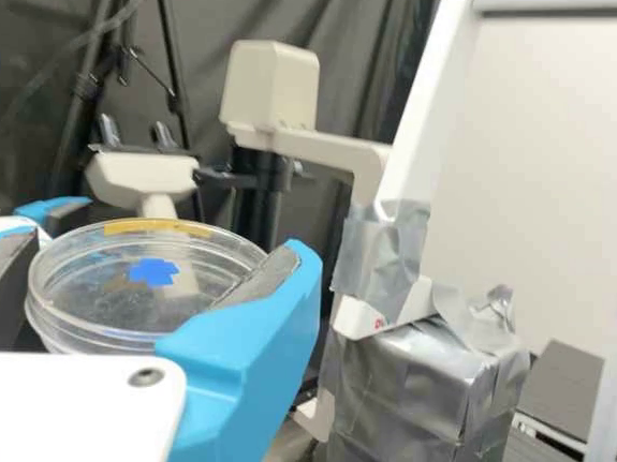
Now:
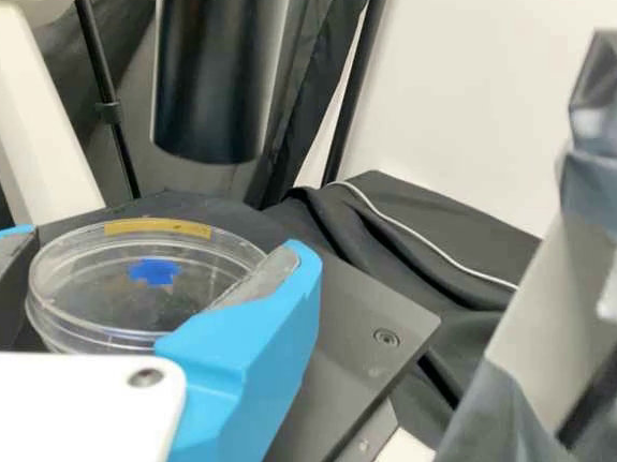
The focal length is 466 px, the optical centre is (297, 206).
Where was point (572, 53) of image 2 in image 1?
[547, 203]
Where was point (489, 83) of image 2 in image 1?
[489, 225]
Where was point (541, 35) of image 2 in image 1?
[522, 191]
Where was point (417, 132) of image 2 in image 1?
[438, 264]
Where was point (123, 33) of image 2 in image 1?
[216, 195]
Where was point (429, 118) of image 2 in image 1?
[446, 253]
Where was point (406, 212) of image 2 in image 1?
hidden
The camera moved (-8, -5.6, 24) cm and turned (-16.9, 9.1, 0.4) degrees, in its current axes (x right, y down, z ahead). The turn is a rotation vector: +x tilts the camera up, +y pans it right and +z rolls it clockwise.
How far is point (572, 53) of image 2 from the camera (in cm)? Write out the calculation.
Match in image 1: (547, 203)
Lens distortion: small
Without the rotation = (547, 203) rotated by (16.9, -9.1, -0.4) degrees = (466, 65)
Disparity in x = 466 − 572 = -106 px
Pixels from centre = 466 − 297 = 169 px
Depth = (focal length × move right − pixels from centre × move ahead) / disparity = (466 × (-8) − 169 × 24) / (-106) = (-3728 − 4056) / (-106) = -7784 / (-106) = 73.4 cm
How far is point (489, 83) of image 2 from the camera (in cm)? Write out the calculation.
Match in image 1: (489, 225)
Lens distortion: small
Without the rotation = (489, 225) rotated by (16.9, -9.1, -0.4) degrees = (411, 86)
Disparity in x = 411 − 489 = -78 px
Pixels from centre = 411 − 297 = 114 px
Depth = (focal length × move right − pixels from centre × move ahead) / disparity = (466 × (-8) − 114 × 24) / (-78) = (-3728 − 2736) / (-78) = -6464 / (-78) = 82.9 cm
